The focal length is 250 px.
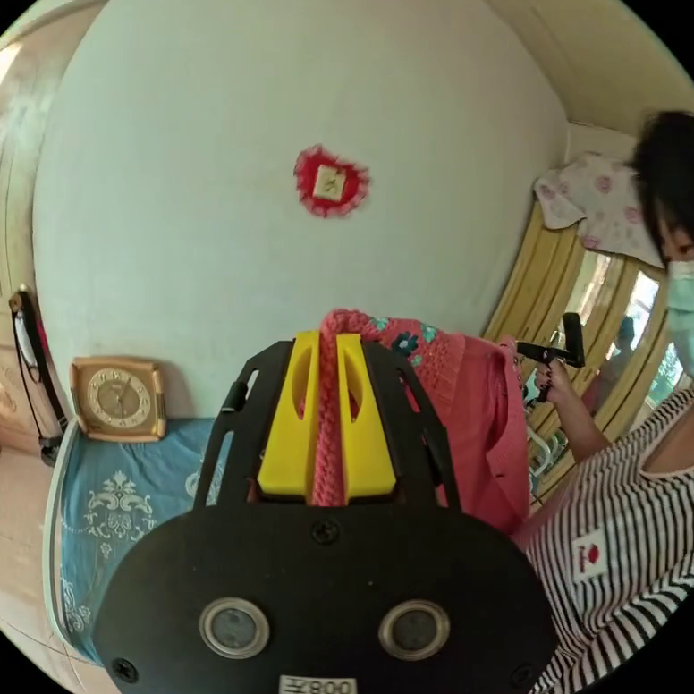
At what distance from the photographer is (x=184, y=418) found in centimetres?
89.9

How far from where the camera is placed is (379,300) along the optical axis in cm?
114.8

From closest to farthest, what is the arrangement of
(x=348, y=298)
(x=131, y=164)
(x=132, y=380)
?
(x=131, y=164) → (x=132, y=380) → (x=348, y=298)

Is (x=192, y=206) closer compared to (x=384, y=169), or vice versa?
(x=192, y=206)

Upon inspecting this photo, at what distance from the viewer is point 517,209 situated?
4.583ft

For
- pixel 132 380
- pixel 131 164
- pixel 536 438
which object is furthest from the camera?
pixel 536 438

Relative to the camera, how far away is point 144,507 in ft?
1.718

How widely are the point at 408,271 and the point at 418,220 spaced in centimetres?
24.3

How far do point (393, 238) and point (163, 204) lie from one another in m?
0.874

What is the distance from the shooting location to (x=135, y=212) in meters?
0.491

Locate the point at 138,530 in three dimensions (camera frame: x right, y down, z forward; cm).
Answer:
(-60.0, 55.2, 45.1)

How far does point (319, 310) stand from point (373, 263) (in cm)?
30.3

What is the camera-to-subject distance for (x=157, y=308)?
658mm

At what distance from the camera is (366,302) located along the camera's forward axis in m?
1.114

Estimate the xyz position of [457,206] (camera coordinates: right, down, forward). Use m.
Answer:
(0.572, -0.706, 1.098)

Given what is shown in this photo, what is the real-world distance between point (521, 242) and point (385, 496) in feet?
7.294

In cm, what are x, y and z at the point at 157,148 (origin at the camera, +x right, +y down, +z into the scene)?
(-51.3, -55.4, 43.4)

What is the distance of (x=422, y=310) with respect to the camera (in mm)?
1342

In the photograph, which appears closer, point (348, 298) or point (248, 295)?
point (248, 295)

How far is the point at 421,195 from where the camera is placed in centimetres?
96.6

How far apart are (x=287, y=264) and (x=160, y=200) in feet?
1.542

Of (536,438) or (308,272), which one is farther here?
(536,438)

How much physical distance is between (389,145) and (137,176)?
2.848ft
